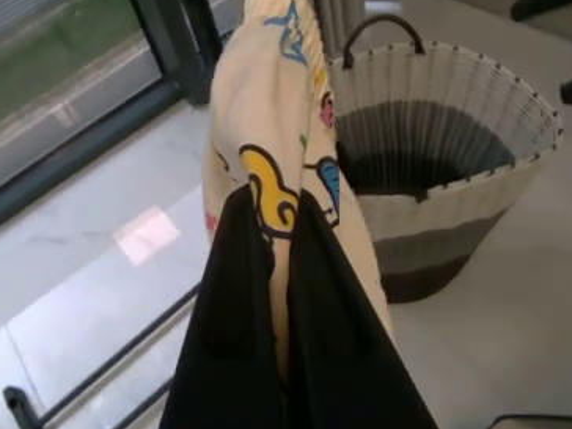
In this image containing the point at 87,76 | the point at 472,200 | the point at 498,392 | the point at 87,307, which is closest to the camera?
the point at 472,200

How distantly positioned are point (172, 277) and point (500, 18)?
1302mm

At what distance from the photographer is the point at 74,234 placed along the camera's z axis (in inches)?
54.98

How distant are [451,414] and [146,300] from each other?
730mm

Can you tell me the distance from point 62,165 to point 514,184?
1.22m

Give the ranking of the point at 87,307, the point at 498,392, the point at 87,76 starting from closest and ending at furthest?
1. the point at 498,392
2. the point at 87,307
3. the point at 87,76

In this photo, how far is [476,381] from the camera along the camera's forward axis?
1104 millimetres

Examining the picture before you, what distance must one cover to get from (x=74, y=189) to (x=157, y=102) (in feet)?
1.25

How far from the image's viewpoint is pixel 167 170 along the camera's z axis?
149.1 cm

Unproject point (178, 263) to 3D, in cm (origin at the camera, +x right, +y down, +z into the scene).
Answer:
(-28.3, 12.9, 132.0)

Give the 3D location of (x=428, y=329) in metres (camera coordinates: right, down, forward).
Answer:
(0.306, 0.252, 1.170)

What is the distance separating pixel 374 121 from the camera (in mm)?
1163

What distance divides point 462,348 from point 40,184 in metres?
1.22

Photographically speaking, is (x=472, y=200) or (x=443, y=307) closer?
(x=472, y=200)

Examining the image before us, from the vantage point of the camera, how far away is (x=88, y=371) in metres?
1.18

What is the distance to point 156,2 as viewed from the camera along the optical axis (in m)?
1.34

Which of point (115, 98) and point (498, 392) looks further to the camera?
point (115, 98)

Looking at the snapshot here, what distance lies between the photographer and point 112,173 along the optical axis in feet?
4.94

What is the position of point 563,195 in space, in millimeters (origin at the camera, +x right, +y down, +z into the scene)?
(663, -45, 1327)

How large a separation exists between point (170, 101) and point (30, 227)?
1.927 feet

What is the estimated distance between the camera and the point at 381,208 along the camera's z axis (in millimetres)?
835

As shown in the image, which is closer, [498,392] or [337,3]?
[498,392]

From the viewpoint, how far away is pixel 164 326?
1224 millimetres
